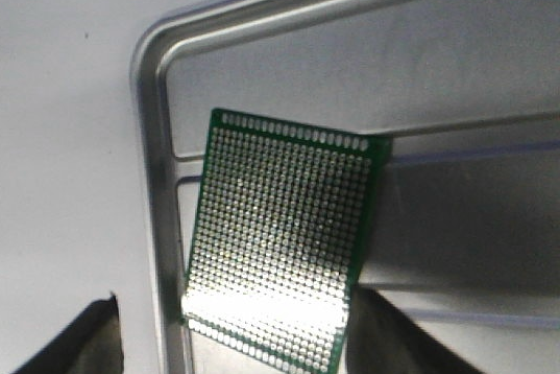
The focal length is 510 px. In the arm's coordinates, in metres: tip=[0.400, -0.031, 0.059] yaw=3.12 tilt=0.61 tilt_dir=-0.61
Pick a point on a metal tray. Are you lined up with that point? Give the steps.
Metal tray: at (429, 51)
Going straight down, the gripper lands at: (317, 288)
Error right in the picture ≈ 0.033 m
Error up in the picture ≈ 0.068 m
Picture right, in the arm's axes = (cos(yaw), sin(yaw)) = (cos(3.12), sin(3.12)) = (-1.000, 0.022)
Picture up, in the arm's axes = (-sin(yaw), cos(yaw)) = (-0.022, -1.000)
Move = error right × picture right + error up × picture up = 0.033 × (-1.000, 0.022) + 0.068 × (-0.022, -1.000) = (-0.034, -0.067) m
Target = tip + move = (0.400, -0.031) + (-0.034, -0.067) = (0.366, -0.098) m
Length of the move = √((-0.034)² + (-0.067)²) = 0.075 m
Lined up (within 0.02 m)? 0.075 ≥ 0.02, so no
